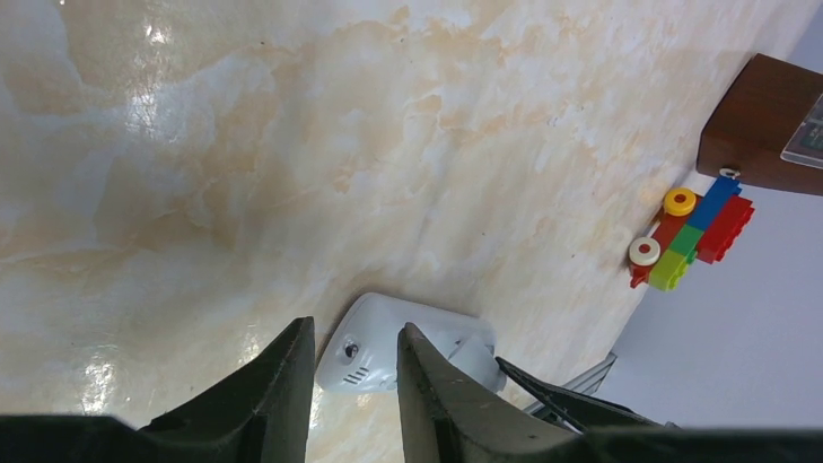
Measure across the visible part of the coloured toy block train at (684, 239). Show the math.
Physical size ≈ 13.6 cm
Opposite edges: (652, 285), (730, 176)
Size in the image = √((730 − 652)² + (285 − 176)²) = 134 px
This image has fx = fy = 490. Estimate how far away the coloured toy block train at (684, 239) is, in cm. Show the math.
Distance = focal length × physical size / size in the image = 490 × 13.6 / 134 = 49.7 cm
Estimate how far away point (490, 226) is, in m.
0.25
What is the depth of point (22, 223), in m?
0.10
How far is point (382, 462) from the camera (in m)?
0.31
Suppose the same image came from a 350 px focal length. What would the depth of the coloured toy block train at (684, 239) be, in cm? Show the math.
Distance = focal length × physical size / size in the image = 350 × 13.6 / 134 = 35.5 cm
